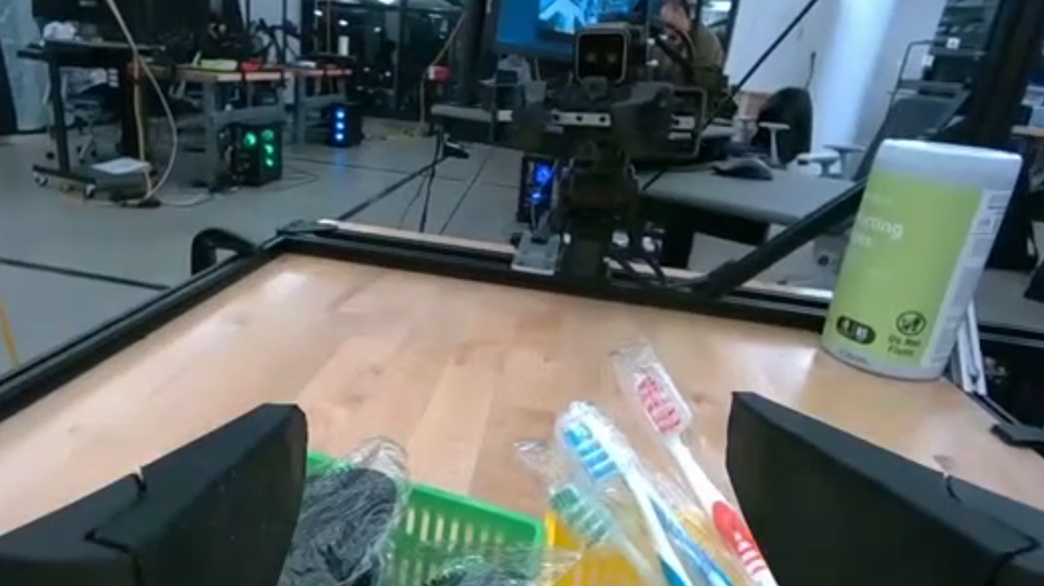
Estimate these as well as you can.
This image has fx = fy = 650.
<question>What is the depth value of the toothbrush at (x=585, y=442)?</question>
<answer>11.3 inches.</answer>
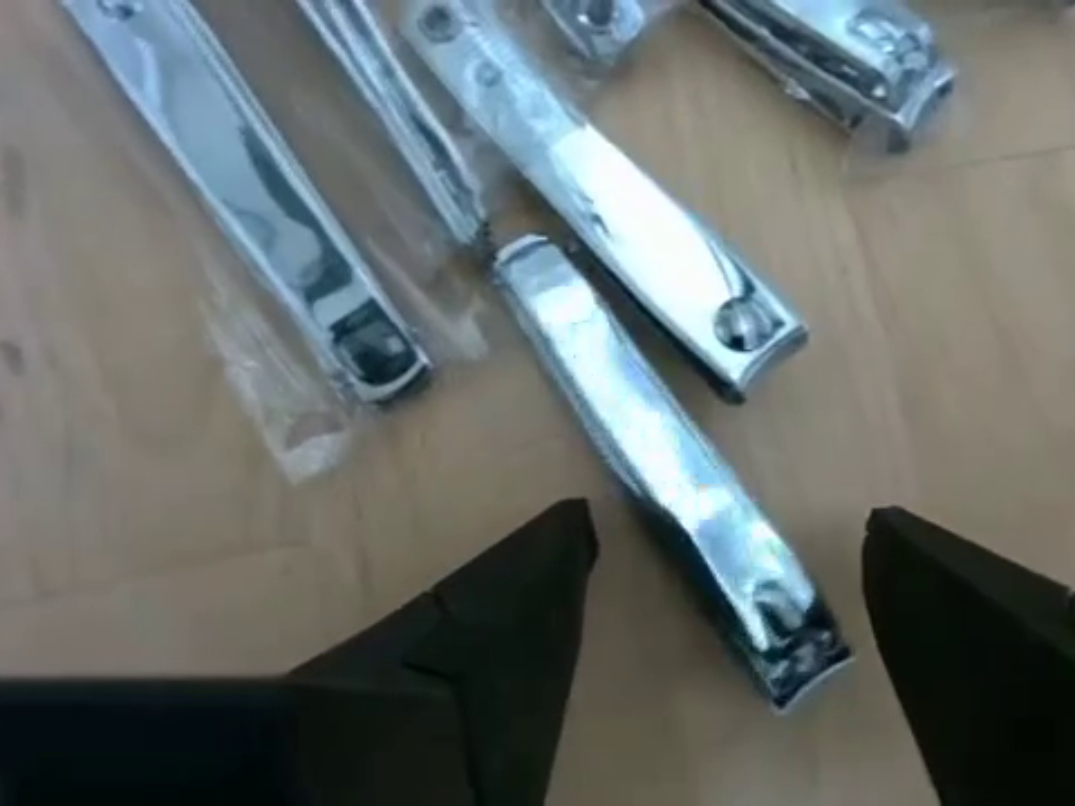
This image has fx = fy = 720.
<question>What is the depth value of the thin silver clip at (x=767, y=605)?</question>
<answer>3.8 inches.</answer>
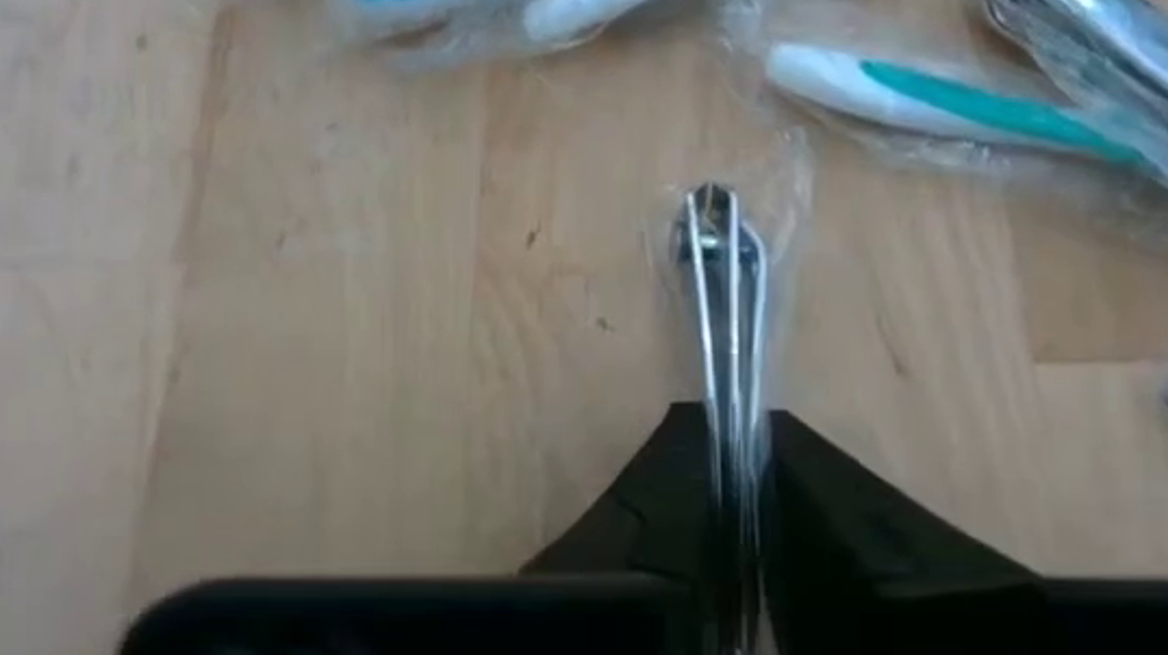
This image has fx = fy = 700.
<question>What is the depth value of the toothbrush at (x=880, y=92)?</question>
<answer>4.8 inches.</answer>
